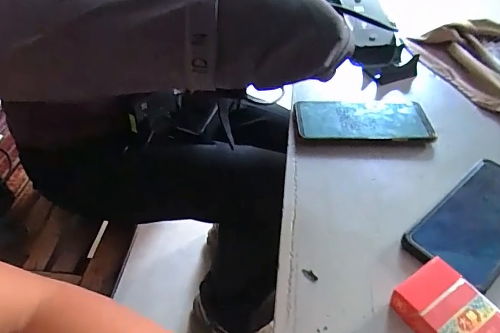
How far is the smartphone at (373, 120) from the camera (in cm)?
47.8
